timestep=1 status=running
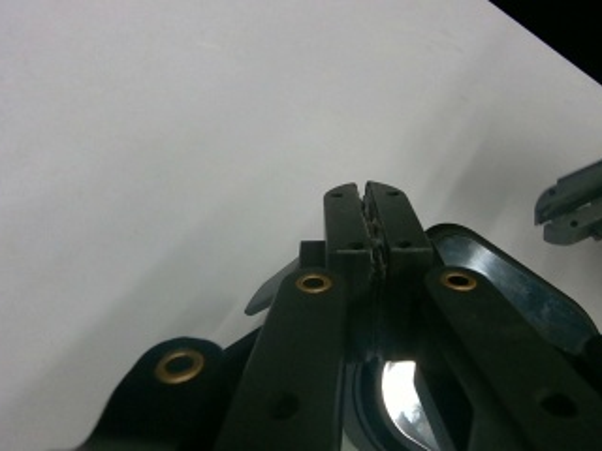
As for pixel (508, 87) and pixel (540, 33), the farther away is pixel (540, 33).
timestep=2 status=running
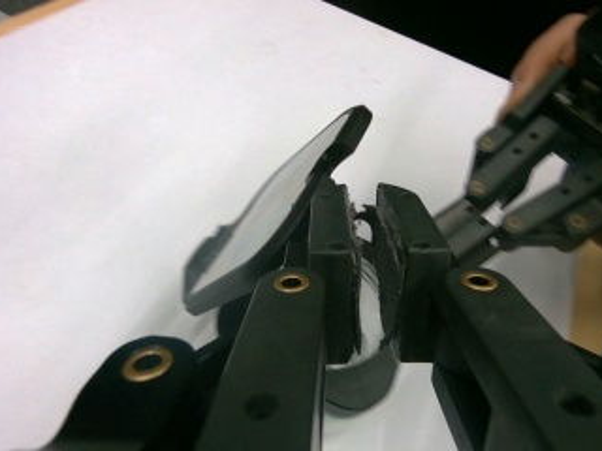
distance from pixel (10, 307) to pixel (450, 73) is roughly 434 mm
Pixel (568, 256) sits 306 mm from the camera.
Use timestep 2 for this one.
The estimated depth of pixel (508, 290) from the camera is 70 mm.
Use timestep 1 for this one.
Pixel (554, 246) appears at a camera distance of 263 mm.
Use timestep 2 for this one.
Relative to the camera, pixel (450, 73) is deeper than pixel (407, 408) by 210 mm.
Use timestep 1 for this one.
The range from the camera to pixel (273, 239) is 206 mm.
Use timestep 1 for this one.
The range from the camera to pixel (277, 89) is 252 mm.
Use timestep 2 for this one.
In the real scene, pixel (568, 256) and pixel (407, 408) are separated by 189 mm, point to point.
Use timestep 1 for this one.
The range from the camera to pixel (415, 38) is 323 mm.
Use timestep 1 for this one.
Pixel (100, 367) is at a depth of 161 mm.
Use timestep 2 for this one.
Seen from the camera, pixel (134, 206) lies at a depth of 281 mm.
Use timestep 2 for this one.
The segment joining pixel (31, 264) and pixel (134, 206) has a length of 66 mm.
